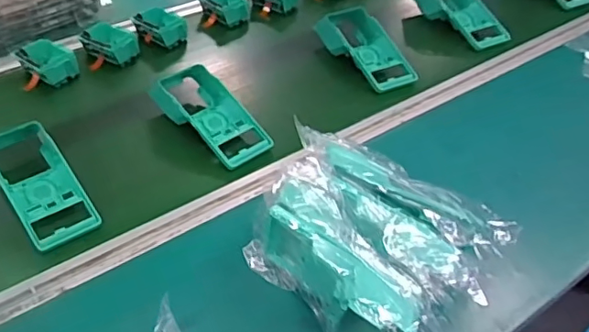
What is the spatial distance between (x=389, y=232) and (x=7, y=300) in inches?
15.46

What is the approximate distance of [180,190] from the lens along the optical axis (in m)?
0.70

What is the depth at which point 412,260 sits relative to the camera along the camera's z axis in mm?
523

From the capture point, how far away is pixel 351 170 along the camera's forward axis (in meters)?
0.59

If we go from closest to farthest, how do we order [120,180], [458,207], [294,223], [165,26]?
[294,223]
[458,207]
[120,180]
[165,26]

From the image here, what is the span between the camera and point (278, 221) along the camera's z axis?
0.53 meters

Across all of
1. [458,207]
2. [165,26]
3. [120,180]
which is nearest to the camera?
[458,207]

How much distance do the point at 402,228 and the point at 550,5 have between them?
2.922 feet

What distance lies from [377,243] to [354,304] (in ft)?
0.25

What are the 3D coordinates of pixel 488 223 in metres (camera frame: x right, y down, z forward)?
(0.191, 0.060, 0.572)

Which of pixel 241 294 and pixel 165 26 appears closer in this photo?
pixel 241 294

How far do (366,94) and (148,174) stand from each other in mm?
382

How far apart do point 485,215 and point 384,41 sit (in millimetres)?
460

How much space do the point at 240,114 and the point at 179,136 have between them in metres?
0.09

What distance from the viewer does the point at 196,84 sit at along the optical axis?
798 mm

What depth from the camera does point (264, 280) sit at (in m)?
0.58

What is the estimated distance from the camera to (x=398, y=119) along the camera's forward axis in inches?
32.60

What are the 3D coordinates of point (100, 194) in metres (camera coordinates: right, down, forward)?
(-0.251, 0.036, 0.669)

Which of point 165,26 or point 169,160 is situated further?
point 165,26

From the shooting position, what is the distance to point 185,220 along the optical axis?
0.62m

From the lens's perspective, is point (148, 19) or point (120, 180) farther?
point (148, 19)

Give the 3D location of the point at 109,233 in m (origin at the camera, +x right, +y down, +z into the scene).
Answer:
(-0.232, 0.084, 0.646)

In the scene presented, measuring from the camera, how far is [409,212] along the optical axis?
0.56 meters
